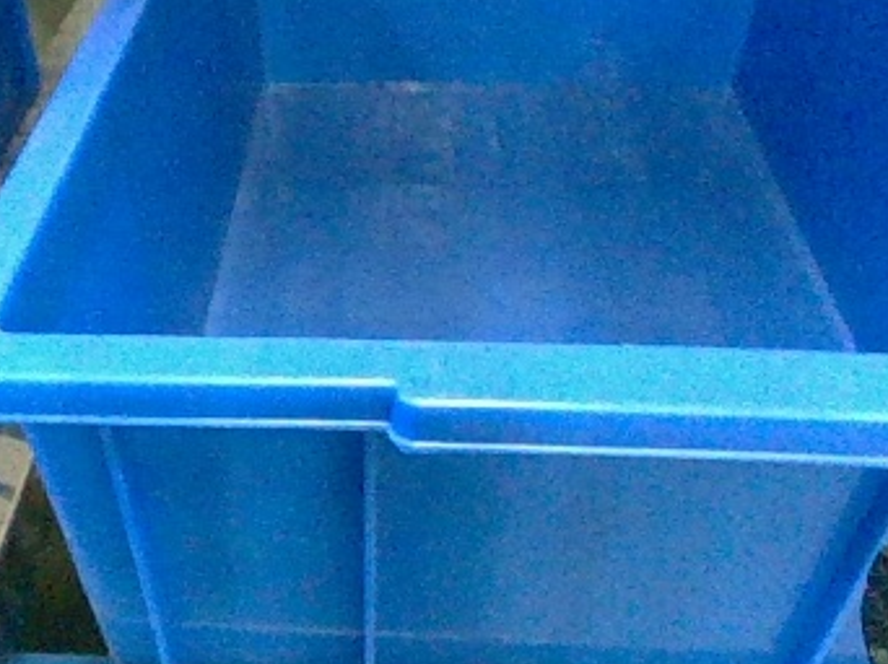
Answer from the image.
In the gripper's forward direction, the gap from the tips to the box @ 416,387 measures 11 centimetres.
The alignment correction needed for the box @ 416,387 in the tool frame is 1 centimetre right and 5 centimetres down.
